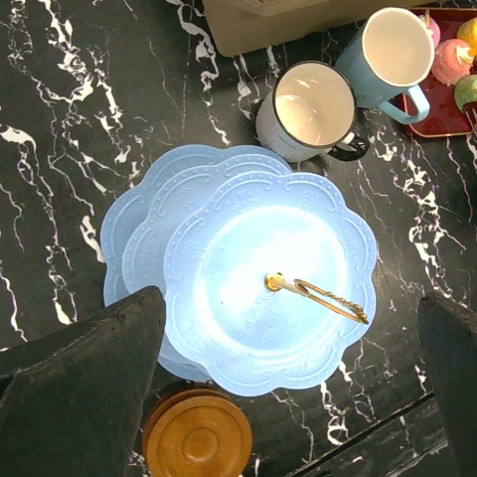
With respect to the fingers, the white mug at pixel (308, 108) is located on the right.
The TCP must translate sideways to align with the light-blue mug at pixel (384, 64), by 9.2 cm to the right.
The approach depth from the fingertips to the white mug at pixel (308, 108) is about 29.2 cm.
